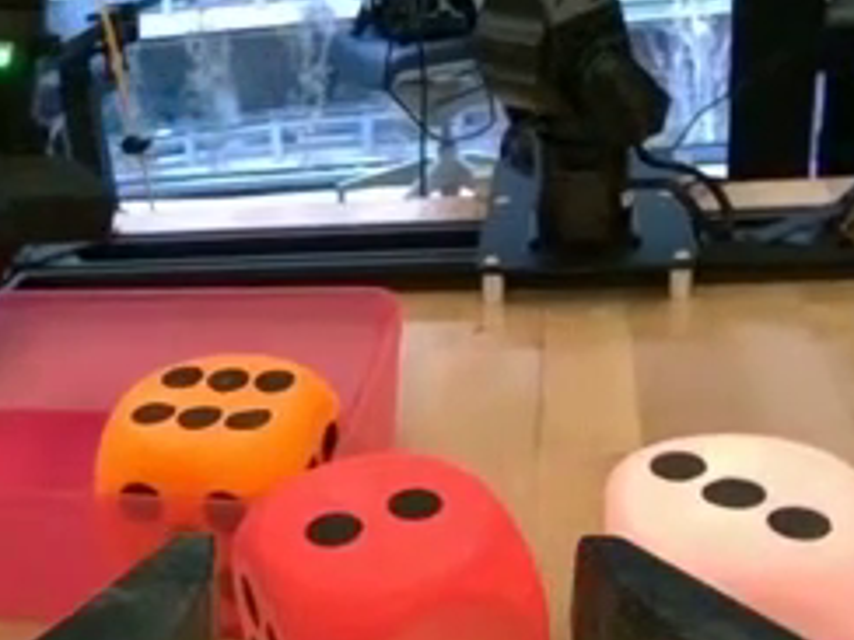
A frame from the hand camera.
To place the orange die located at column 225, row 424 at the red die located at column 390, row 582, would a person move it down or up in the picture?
down
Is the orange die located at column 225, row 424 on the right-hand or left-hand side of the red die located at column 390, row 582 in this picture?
left
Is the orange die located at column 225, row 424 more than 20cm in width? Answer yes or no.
no
